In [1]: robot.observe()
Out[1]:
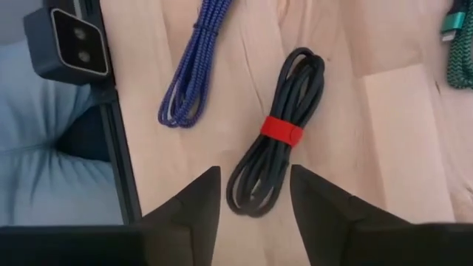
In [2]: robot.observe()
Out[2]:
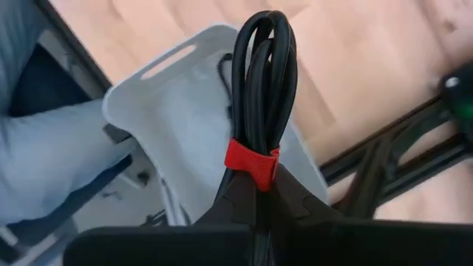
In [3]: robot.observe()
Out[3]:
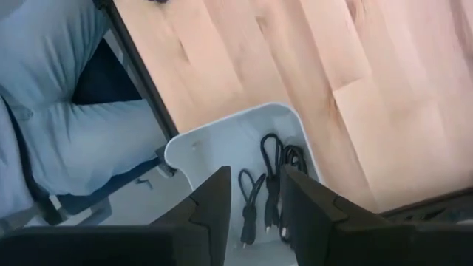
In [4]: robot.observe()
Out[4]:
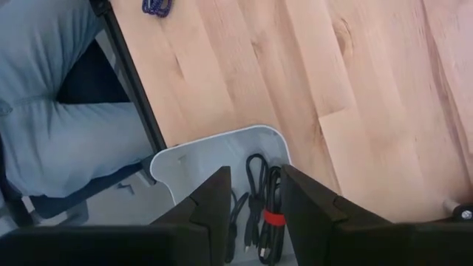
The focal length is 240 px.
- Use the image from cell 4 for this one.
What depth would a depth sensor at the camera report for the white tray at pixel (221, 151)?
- 31.0 cm
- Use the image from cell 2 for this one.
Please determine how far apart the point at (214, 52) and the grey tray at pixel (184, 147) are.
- 11.7 cm
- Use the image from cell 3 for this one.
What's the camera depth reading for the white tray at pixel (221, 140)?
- 31.2 cm
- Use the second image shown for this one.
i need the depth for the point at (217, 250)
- 3.6 cm
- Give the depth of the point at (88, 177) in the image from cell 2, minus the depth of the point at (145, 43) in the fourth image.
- 32.4 cm
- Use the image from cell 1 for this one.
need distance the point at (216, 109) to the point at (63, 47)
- 11.8 cm
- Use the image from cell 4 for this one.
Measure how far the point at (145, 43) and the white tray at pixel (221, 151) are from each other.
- 16.8 cm
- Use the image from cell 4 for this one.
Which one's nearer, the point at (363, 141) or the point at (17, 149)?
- the point at (363, 141)
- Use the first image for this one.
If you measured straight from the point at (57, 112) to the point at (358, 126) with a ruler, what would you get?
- 59.2 cm
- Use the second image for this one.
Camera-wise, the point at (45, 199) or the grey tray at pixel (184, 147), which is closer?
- the grey tray at pixel (184, 147)
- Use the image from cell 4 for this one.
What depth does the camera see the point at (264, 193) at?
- 30.0 cm
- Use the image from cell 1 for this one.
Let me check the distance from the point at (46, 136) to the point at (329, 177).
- 59.4 cm
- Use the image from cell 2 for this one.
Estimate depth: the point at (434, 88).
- 26.9 cm
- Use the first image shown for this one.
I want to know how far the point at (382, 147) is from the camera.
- 17.6 cm
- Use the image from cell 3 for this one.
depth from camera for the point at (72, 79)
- 62.7 cm
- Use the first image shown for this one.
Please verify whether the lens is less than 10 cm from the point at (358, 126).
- no
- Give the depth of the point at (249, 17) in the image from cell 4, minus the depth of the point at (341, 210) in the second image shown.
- 7.4 cm
